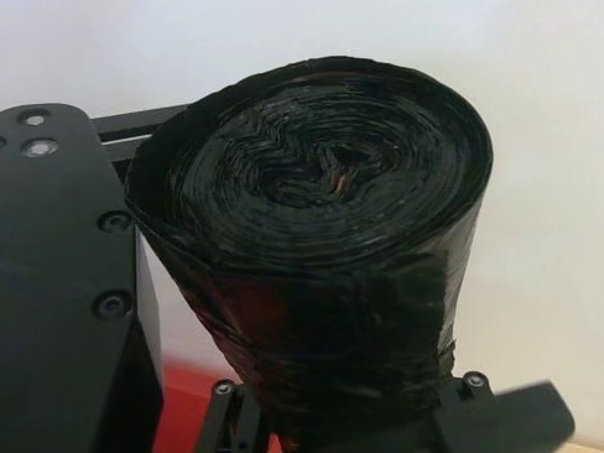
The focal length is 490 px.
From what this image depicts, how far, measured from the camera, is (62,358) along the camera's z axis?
3.63 inches

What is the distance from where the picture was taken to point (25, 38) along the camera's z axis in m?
0.24

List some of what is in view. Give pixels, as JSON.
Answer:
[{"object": "bag", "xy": [323, 238]}]

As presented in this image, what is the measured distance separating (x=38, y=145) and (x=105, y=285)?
61 mm

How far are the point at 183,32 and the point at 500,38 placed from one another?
13.6cm

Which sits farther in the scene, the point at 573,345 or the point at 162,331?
the point at 162,331

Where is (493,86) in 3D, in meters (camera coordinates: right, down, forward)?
(0.078, -0.057, 0.196)

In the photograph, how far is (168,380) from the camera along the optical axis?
11.78 inches

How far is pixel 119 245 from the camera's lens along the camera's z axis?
112 mm

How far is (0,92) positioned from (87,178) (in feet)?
0.59

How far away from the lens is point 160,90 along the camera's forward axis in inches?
9.36

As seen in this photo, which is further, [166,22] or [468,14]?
[166,22]

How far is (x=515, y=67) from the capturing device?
0.624ft

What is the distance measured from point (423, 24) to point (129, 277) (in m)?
0.15

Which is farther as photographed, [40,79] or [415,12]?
[40,79]

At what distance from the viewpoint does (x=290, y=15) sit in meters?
0.20

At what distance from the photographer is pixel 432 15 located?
0.627 feet

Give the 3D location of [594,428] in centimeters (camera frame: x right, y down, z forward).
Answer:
(16.0, 11.1, 25.4)
